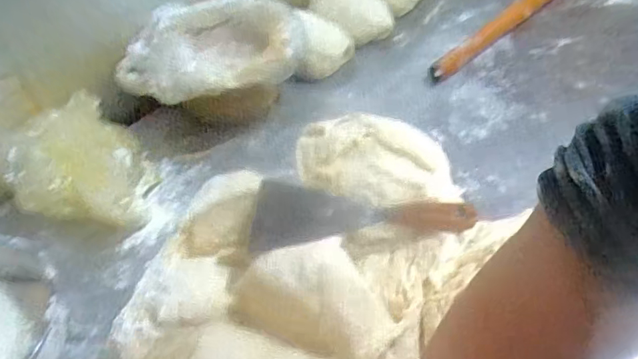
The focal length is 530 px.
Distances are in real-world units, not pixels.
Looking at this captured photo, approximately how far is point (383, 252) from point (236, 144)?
284mm

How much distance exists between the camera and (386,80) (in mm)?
795

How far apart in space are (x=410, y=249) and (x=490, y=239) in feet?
0.285

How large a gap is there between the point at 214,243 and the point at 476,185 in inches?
12.43

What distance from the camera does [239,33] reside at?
747 mm

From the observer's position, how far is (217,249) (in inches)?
21.75

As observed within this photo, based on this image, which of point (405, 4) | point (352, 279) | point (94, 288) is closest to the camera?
point (352, 279)

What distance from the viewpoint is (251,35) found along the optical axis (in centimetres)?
75.5

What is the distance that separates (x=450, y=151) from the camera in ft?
2.218

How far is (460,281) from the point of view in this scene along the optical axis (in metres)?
0.485

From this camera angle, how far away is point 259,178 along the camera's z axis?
1.833ft

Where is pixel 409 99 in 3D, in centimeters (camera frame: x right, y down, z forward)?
(13.2, -11.6, 77.0)

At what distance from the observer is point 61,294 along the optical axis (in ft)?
1.840

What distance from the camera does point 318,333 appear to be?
0.449 m

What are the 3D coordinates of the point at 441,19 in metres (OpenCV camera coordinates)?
(0.208, -0.271, 0.896)

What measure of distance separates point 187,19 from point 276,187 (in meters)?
0.307

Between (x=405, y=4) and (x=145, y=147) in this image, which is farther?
(x=405, y=4)

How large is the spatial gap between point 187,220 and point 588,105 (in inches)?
21.08

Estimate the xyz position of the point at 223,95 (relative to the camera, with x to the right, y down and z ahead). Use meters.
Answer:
(-0.122, -0.107, 0.673)

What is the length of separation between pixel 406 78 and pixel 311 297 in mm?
459

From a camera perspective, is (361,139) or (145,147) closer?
(361,139)

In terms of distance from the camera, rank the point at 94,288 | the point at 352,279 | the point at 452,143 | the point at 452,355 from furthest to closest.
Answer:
1. the point at 452,143
2. the point at 94,288
3. the point at 352,279
4. the point at 452,355

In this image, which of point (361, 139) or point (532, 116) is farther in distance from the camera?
point (532, 116)
